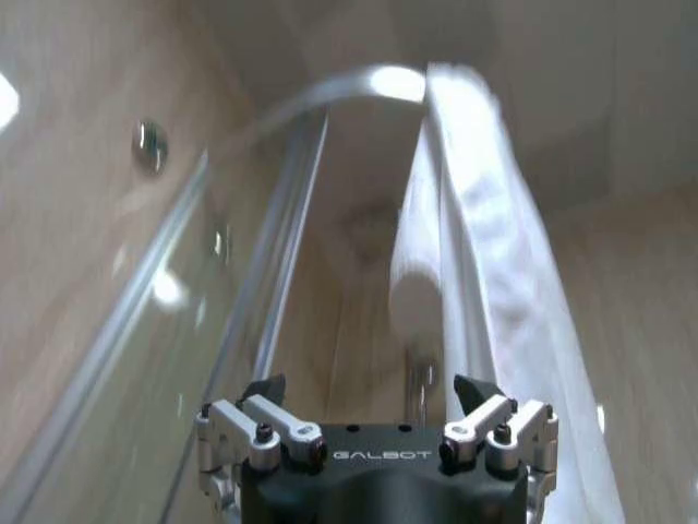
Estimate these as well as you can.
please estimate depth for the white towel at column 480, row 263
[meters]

Somewhere near 0.467 meters.

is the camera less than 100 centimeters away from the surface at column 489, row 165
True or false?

true

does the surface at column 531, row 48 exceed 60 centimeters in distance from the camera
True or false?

true

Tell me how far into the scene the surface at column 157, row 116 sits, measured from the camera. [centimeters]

Estimated at 98.0 centimeters.

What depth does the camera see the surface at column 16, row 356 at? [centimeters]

It's about 63.0 centimeters away.

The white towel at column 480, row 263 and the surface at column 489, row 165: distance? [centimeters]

I get 18.7 centimeters.

